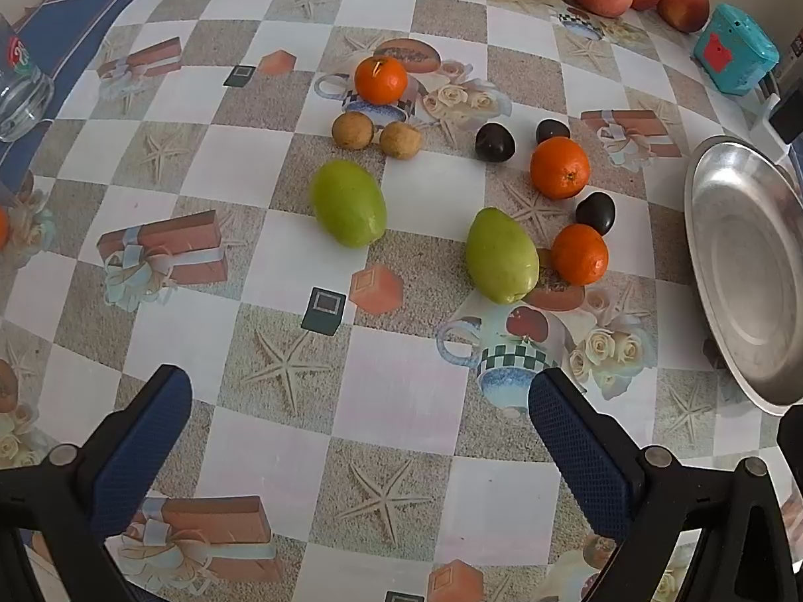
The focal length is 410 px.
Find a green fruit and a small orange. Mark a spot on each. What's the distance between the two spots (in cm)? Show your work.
Green fruit: pixel (502, 256), depth ≈ 19.9 cm
Small orange: pixel (380, 79), depth ≈ 25.4 cm
Gap in the image plane ≈ 13.0 cm
Depth gap = 25.4 - 19.9 = 5.5 cm
Total distance = √(gap in the image plane² + depth gap²) = √(13.0² + 5.5²) = 14.1 cm
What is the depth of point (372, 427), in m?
0.199
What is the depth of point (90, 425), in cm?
19.7
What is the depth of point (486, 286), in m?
0.205
